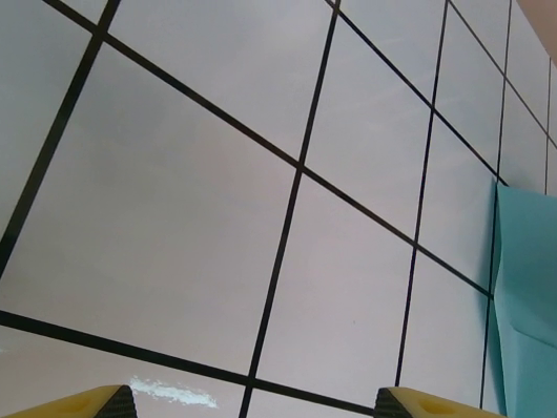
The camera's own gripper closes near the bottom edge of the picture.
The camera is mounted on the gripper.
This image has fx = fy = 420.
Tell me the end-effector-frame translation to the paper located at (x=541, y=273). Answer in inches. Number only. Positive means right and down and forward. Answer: 8.7, 3.2, 8.3
